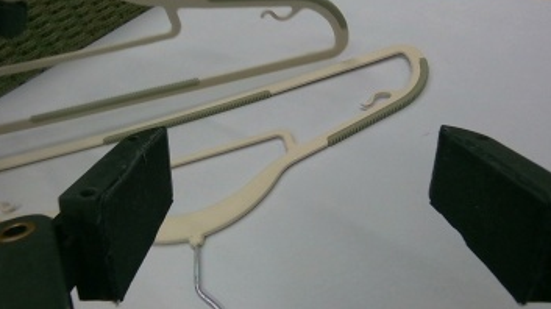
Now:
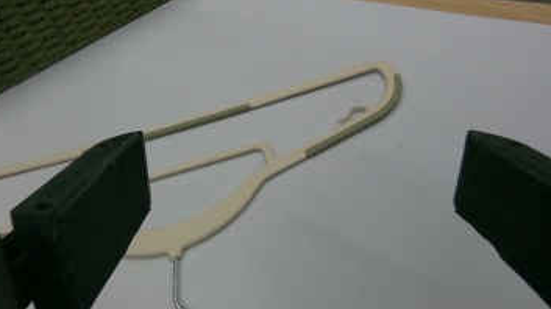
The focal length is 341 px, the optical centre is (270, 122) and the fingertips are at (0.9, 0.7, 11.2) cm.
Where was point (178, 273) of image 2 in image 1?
[199, 260]
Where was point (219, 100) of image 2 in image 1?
[238, 87]
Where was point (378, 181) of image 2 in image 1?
[403, 169]
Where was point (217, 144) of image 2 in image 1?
[237, 131]
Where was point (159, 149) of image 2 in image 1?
[180, 136]
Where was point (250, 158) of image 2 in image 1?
[270, 145]
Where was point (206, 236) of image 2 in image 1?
[227, 224]
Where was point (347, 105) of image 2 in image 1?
[370, 90]
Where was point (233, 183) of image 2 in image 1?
[253, 170]
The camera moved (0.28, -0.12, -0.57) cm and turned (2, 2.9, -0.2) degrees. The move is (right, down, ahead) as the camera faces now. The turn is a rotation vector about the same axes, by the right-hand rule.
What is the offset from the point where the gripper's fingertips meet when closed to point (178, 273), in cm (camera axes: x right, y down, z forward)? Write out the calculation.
In image 1: (199, 260)
Lens distortion: small
Without the rotation = (199, 260) rotated by (-2, -2.9, 0.2) degrees = (179, 276)
Parallax in y = 276 − 273 = 3 px, too small to triangulate
Depth by eye ≈ 19.6 cm
Right of the camera = (x − centre x) × depth / focal length = (178 − 270) × 19.6 / 341 = -5.3 cm
Down from the camera = (y − centre y) × depth / focal length = (273 − 122) × 19.6 / 341 = 8.7 cm
From the fingertips = (right, down, depth) − fingertips = (-5.3, 8.7, 19.6) − (0.9, 0.7, 11.2) = (-6.2, 8.0, 8.4) cm
Between the fingers? no
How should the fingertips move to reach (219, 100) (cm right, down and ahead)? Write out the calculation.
In image 1: (238, 87)
Lens distortion: small
Without the rotation = (238, 87) rotated by (-2, -2.9, 0.2) degrees = (221, 99)
Parallax in x = 221 − 219 = 2 px, too small to triangulate
Depth by eye ≈ 31.5 cm
Right of the camera = (x − centre x) × depth / focal length = (219 − 270) × 31.5 / 341 = -4.7 cm
Down from the camera = (y − centre y) × depth / focal length = (100 − 122) × 31.5 / 341 = -2.0 cm
From the fingertips = (right, down, depth) − fingertips = (-4.7, -2.0, 31.5) − (0.9, 0.7, 11.2) = (-5.6, -2.7, 20.3) cm
Between the fingers? no
